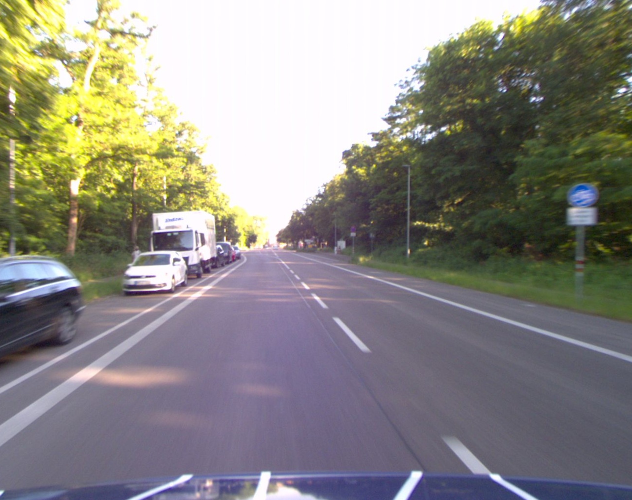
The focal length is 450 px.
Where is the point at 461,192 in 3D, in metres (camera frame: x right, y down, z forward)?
(10.28, -4.22, 33.97)

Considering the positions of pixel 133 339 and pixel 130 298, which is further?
pixel 130 298

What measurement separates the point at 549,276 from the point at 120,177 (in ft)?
90.8

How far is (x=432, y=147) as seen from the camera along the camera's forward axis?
29.8 m

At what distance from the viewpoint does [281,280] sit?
1977 cm

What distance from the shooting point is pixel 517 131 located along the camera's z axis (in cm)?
2884

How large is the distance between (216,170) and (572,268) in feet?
177

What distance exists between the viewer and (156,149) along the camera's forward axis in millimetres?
24061

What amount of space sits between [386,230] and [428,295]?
3665 centimetres

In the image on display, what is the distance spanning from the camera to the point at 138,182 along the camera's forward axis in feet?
122

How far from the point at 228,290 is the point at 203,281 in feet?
15.4

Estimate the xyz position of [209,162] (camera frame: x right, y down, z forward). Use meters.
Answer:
(-15.84, -12.74, 63.70)

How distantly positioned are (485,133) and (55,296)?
27.4 m

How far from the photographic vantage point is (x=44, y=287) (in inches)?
260

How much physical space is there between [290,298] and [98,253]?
2035 centimetres

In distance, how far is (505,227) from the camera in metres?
27.9

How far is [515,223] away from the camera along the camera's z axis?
81.2 ft

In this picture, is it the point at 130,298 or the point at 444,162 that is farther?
the point at 444,162

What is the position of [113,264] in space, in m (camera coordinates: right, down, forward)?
(-12.08, 0.84, 25.12)

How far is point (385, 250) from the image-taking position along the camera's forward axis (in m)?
47.6

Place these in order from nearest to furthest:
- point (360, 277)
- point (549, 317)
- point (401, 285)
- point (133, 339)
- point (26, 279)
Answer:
point (26, 279)
point (133, 339)
point (549, 317)
point (401, 285)
point (360, 277)

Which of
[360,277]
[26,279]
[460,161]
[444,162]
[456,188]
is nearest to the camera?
[26,279]

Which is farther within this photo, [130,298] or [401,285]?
[401,285]
